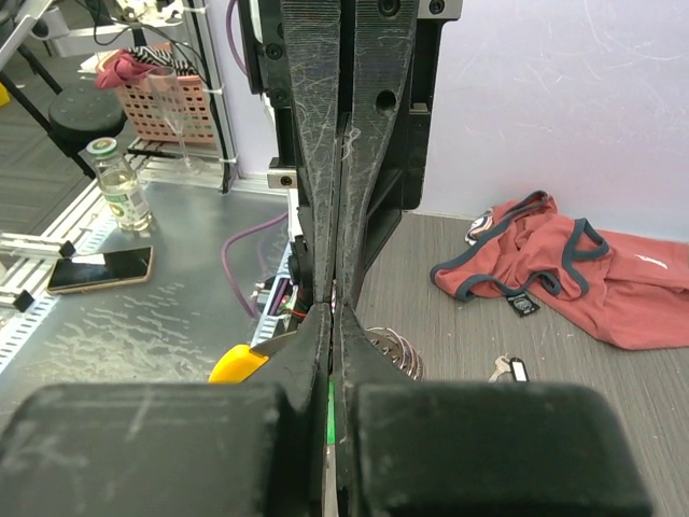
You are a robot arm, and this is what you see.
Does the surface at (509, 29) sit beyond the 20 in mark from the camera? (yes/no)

Yes

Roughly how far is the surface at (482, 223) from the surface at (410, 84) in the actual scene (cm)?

66.1 cm

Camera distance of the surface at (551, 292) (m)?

0.672 m

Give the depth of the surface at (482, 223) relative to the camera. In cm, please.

78.3 cm

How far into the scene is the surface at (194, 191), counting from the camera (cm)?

87.8 cm

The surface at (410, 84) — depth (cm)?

16.7 cm

